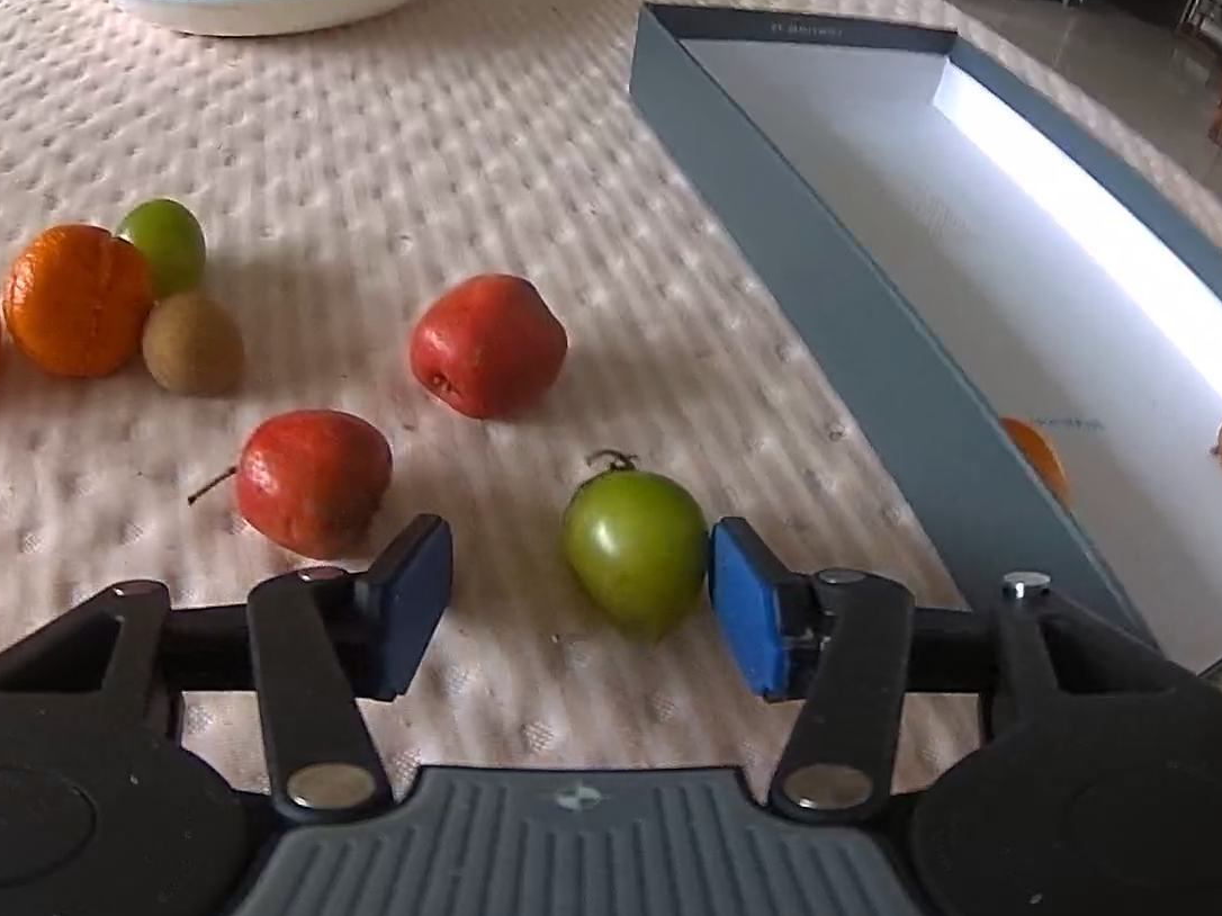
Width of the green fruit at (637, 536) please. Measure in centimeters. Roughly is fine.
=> It measures about 3 cm.
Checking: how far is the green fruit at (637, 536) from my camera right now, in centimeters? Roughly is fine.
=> Roughly 15 cm.
